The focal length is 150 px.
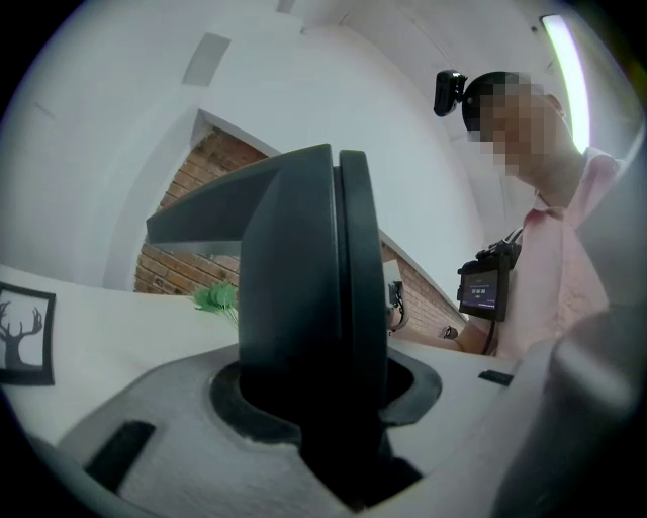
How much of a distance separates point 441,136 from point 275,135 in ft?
5.533

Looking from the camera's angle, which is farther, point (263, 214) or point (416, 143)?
point (416, 143)

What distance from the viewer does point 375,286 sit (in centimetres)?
6.2

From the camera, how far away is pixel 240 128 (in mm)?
455

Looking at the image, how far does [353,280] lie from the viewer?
6.4 cm

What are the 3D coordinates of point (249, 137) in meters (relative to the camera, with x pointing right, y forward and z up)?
(-0.306, 0.493, 0.498)

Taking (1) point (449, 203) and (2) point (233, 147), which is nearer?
(2) point (233, 147)

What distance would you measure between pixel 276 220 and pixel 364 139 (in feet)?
3.050

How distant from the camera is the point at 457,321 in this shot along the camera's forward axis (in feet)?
7.217

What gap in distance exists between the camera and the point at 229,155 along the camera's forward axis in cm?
56.8

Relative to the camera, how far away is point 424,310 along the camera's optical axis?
144.0cm

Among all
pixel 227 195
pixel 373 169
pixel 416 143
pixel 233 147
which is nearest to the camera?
pixel 227 195

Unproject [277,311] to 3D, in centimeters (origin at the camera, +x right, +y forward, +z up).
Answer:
(-2.1, 6.5, -2.4)

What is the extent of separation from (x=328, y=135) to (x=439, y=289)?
169.2cm

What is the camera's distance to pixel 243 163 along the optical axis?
60.2 cm

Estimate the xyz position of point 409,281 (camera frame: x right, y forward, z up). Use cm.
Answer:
(76.1, 123.5, -21.1)

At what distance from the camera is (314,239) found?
0.069 metres

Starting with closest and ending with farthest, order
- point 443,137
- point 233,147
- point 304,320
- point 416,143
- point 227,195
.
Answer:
1. point 304,320
2. point 227,195
3. point 233,147
4. point 416,143
5. point 443,137

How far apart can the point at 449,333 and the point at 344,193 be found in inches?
117.26

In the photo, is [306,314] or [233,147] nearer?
[306,314]

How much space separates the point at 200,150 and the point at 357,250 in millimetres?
883

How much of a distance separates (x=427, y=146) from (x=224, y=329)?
5.783ft

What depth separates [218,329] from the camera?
0.389 metres
